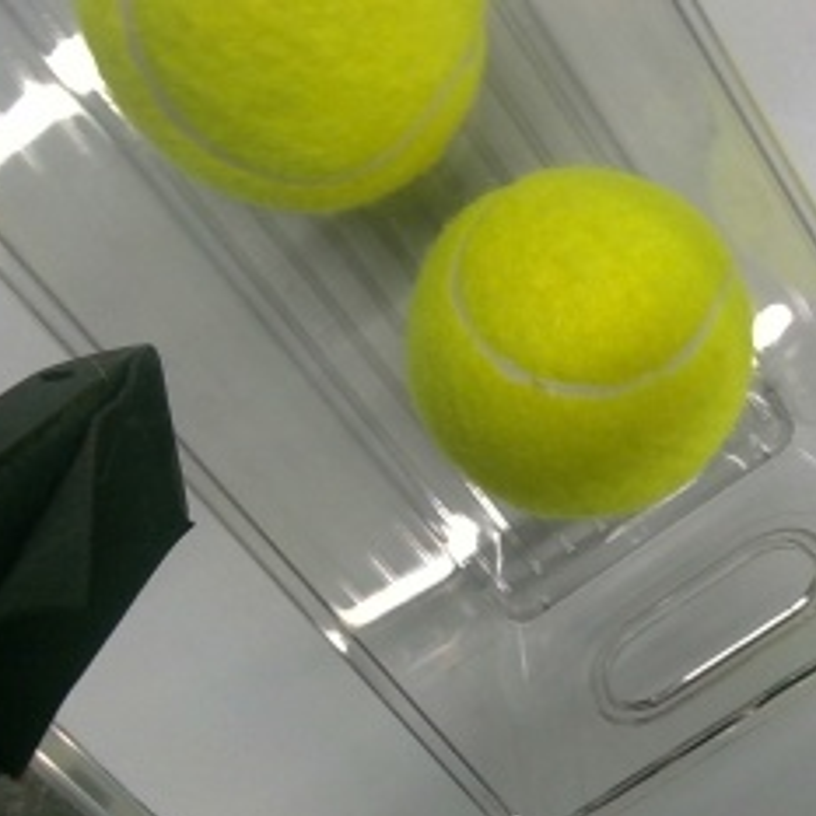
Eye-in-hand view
Destination is the tennis ball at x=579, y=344. Moving the tray at x=569, y=649 there: closer to the camera or farther from the camera? closer
is a 80 mm opening between the fingers wide enough for the tennis ball? Yes or no? yes
Judging by the image, which way, down or up, should the tray at x=569, y=649 go to reach the tennis ball? up
Centring the tray at x=569, y=649 horizontally in the frame: does it need to travel right or left? left
To be horizontally centred in the wrist-camera photo, does the tennis ball need to move right or left? left
